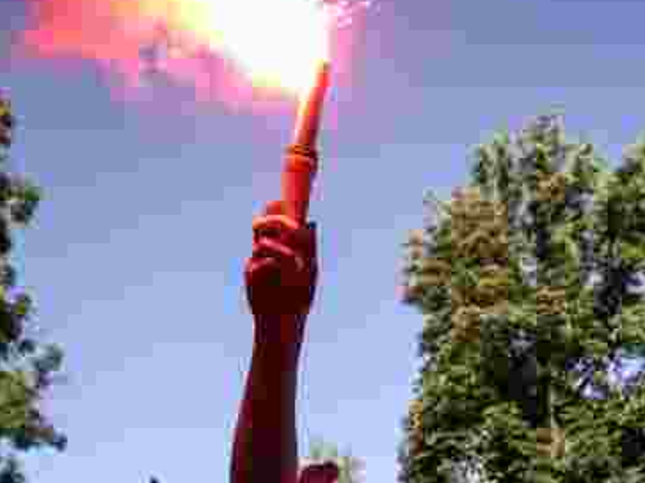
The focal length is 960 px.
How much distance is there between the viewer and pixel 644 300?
26.5 m

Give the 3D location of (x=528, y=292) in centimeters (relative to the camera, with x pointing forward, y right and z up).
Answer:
(2705, 596, -144)

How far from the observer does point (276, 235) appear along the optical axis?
176 centimetres

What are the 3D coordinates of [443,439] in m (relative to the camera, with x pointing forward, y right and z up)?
(25.82, 3.34, -5.46)

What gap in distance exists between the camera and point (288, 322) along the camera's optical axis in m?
1.78

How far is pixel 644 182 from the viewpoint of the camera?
27516 millimetres

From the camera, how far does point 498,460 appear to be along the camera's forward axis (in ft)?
81.7

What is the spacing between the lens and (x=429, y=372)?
1061 inches

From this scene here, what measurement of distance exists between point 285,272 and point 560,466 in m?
23.4

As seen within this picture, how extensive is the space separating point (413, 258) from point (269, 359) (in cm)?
2717

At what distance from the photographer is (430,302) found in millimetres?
28115

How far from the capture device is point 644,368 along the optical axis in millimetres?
25488

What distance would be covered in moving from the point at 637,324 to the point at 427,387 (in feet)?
20.1

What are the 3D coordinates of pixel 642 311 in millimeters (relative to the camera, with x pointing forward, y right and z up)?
(25677, 8906, -1916)

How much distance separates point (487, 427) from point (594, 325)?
166 inches

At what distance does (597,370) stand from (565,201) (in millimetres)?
5425

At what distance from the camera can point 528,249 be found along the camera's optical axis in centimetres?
2849

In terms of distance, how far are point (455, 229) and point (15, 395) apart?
1342cm

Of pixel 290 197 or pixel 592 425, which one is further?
pixel 592 425
